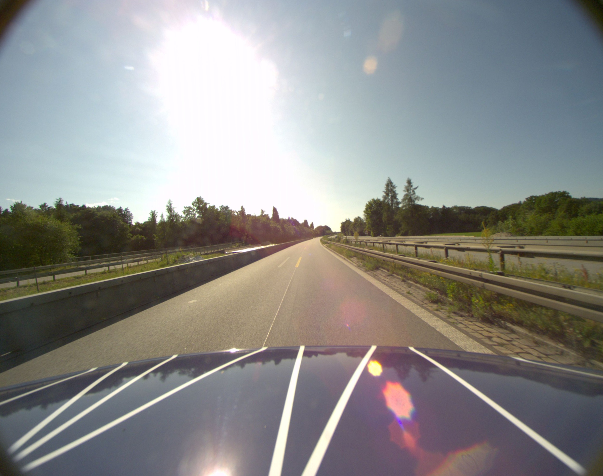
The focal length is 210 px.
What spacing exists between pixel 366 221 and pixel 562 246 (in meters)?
66.7

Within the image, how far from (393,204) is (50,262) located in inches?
2454

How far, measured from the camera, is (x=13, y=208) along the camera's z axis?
77.5 feet

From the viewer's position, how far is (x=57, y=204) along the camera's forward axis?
28.6m

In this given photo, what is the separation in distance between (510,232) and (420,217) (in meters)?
22.3

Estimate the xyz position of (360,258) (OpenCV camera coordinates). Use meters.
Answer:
(3.41, 1.09, 12.59)

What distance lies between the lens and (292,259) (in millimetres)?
16608

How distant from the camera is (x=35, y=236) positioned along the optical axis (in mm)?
23166

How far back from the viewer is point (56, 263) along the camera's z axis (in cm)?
2780

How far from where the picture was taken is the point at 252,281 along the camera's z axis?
27.8ft

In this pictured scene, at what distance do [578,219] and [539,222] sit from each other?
3997 mm

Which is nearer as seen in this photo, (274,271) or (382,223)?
(274,271)

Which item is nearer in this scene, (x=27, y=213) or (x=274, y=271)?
(x=274, y=271)

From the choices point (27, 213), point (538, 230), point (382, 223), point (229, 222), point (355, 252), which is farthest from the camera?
point (229, 222)

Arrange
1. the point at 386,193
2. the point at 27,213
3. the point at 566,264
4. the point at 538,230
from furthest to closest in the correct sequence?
the point at 386,193 > the point at 27,213 > the point at 538,230 > the point at 566,264

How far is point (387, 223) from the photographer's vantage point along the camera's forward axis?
5886cm

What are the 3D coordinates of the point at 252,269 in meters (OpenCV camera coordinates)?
(-2.80, 1.59, 11.76)

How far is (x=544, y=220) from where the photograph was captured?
17939 mm

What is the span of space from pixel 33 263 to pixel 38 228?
18.2ft

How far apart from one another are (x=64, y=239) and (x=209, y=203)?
43.2 meters

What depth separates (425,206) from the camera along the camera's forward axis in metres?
43.6

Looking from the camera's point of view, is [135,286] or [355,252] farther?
[355,252]

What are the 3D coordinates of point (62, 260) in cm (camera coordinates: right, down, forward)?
(-3221, 273, 2841)
